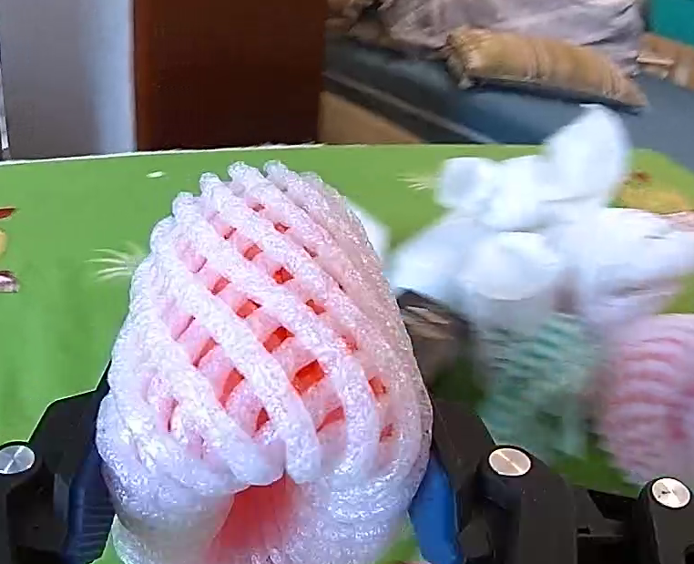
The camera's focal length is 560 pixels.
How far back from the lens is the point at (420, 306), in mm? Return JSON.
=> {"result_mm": 249}
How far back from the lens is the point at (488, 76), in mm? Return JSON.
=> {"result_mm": 1372}
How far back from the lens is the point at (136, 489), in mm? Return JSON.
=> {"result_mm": 80}
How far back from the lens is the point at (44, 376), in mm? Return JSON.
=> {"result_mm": 240}
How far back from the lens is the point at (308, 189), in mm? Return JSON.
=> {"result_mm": 109}
